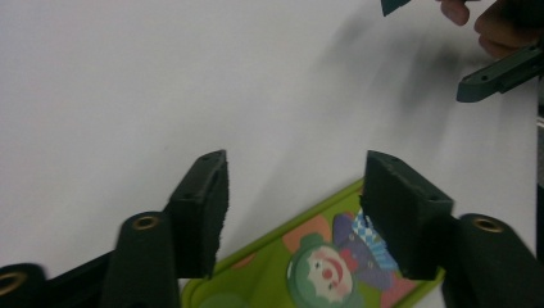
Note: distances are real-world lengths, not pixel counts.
The distance separating pixel (272, 148) and pixel (46, 131) is roughly 16.0 centimetres.
Pixel (340, 257) lies at roughly 16.2 centimetres from the camera.
In camera coordinates, pixel (272, 148) has a depth of 20.7 centimetres.
Seen from the camera, pixel (46, 131) lies at a depth of 19.5 centimetres.
Pixel (189, 176) has a depth from the camera of 8.5 centimetres.
Along the camera's viewing axis, pixel (25, 218) is 16.6 centimetres out.
Between pixel (393, 141) and pixel (317, 253), the more distant from the lens is pixel (393, 141).
